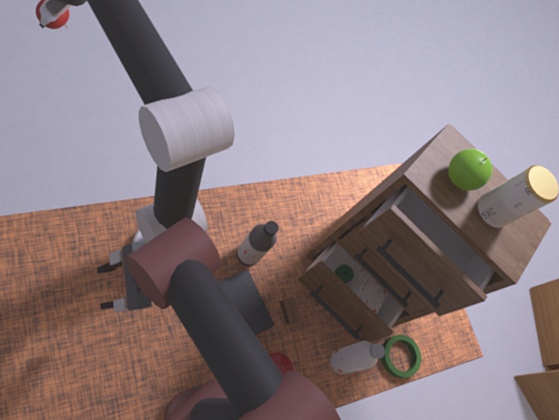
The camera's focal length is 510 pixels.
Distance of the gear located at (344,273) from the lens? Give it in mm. 1271
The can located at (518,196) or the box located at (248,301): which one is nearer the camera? can
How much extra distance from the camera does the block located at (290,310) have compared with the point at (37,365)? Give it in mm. 183
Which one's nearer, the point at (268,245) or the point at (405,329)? point at (268,245)
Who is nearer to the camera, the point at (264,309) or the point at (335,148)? point at (264,309)
